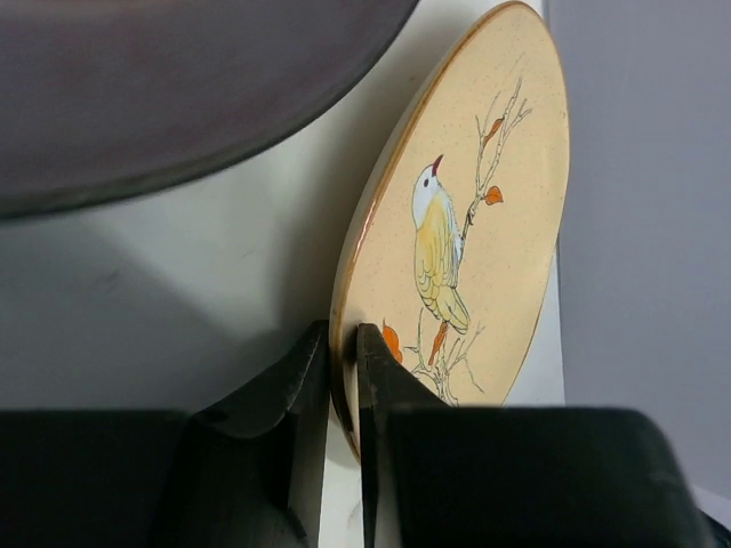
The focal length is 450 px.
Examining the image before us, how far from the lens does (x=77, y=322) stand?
0.090 m

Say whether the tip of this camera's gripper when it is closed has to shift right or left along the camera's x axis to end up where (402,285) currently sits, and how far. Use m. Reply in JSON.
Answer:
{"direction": "right", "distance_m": 0.021}

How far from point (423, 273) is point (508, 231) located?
0.086 meters

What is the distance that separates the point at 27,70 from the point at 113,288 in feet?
0.139

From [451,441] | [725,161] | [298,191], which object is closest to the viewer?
[451,441]

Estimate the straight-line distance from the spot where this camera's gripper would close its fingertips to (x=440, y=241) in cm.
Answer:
6.3

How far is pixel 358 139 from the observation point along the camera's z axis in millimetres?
146

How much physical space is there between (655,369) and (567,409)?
61.5 centimetres

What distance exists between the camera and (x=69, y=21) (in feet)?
0.254

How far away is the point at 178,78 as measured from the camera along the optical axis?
0.094 meters

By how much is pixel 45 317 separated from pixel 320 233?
0.078 m

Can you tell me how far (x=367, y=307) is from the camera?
0.148 meters

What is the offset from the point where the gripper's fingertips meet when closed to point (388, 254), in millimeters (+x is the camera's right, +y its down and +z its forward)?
(15, -26, 4)

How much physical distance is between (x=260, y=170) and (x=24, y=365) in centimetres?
6.8

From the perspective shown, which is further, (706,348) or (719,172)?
(706,348)

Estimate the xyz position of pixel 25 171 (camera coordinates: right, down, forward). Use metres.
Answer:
(-0.058, -0.019, 0.077)

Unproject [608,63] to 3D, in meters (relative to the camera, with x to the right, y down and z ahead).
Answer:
(0.165, -0.145, 0.294)

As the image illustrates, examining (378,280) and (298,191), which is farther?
(378,280)

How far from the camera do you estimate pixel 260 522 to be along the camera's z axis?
6.0cm

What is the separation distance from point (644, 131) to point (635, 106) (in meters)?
0.022

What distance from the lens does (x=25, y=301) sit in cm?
8.2

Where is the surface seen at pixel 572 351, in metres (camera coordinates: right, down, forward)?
(0.274, 0.090, 0.573)

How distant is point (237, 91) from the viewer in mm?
105

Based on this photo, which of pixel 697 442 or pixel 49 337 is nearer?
pixel 49 337

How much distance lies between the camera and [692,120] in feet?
0.964

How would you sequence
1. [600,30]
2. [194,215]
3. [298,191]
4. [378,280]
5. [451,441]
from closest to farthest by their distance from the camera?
[451,441], [194,215], [298,191], [378,280], [600,30]

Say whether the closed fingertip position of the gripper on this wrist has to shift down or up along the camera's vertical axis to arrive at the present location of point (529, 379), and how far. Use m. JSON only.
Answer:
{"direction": "down", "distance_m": 0.076}
